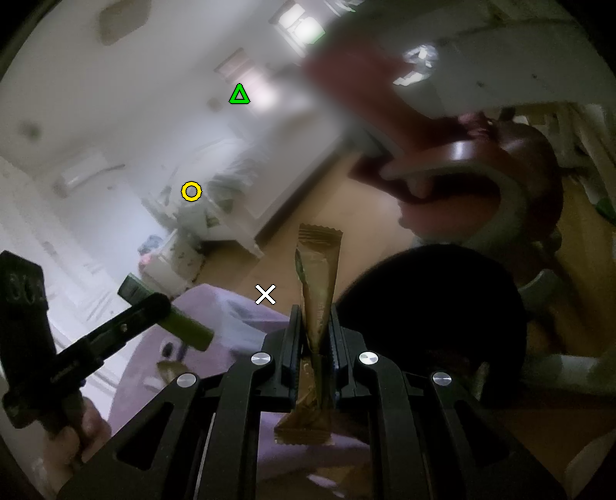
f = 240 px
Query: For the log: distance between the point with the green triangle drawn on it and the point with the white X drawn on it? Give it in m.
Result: 3.88
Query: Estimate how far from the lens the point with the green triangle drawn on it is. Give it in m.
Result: 3.45
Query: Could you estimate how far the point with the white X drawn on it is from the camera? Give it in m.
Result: 1.49
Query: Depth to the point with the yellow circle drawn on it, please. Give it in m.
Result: 3.19
